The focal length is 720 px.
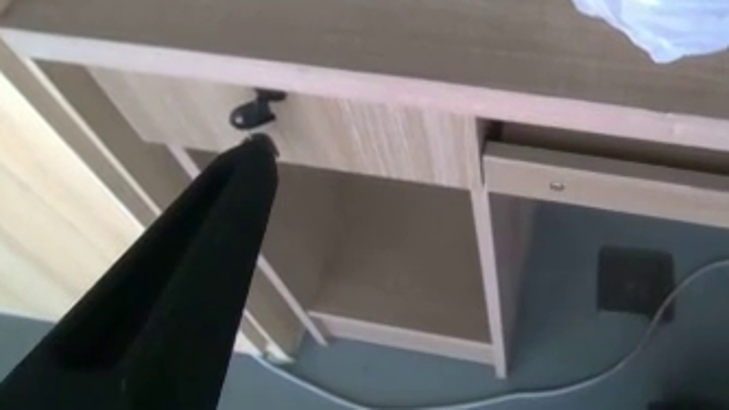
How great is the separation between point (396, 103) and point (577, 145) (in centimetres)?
13.7

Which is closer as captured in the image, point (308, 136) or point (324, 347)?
point (308, 136)

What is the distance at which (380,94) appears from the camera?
436 mm

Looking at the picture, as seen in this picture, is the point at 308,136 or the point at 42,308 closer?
the point at 308,136

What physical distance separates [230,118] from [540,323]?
67.4cm

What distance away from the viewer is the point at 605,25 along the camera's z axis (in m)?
0.411

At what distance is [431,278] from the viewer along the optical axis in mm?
965

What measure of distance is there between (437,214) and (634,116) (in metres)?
0.625

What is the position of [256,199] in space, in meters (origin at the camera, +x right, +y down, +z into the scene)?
(-0.018, -0.001, 0.124)

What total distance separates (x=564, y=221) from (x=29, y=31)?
32.02 inches

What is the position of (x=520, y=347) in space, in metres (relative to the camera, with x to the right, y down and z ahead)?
(0.224, 0.206, 1.007)

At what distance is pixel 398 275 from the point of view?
3.202ft

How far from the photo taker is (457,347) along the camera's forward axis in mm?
951

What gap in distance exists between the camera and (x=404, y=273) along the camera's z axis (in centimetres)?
97.6

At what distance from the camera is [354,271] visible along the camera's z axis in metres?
0.992

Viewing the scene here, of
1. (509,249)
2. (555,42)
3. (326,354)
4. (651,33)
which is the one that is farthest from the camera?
(326,354)

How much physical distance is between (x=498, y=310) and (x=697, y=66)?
438 millimetres

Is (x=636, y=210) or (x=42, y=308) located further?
(x=42, y=308)

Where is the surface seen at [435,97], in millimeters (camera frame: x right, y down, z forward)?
(43, -64, 423)

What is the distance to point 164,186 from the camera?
69.1cm

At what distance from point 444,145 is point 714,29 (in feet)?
0.657

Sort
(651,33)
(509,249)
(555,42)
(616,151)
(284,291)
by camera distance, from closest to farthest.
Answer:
1. (651,33)
2. (555,42)
3. (616,151)
4. (509,249)
5. (284,291)

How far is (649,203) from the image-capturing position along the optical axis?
0.497m
